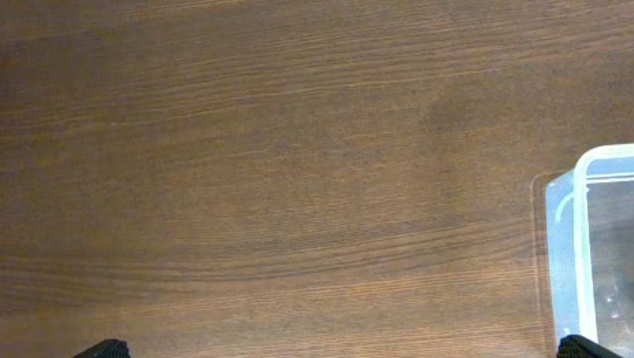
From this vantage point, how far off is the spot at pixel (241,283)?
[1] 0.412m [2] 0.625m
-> [1] 0.412m
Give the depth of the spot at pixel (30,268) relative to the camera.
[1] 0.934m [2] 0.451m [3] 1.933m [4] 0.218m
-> [2] 0.451m
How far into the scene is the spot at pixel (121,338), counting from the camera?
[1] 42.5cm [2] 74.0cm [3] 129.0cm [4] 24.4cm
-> [1] 42.5cm
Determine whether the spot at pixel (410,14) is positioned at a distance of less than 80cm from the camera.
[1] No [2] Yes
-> [2] Yes
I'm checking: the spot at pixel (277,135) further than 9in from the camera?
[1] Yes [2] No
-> [1] Yes
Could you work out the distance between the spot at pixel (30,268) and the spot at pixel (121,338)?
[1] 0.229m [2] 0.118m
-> [2] 0.118m
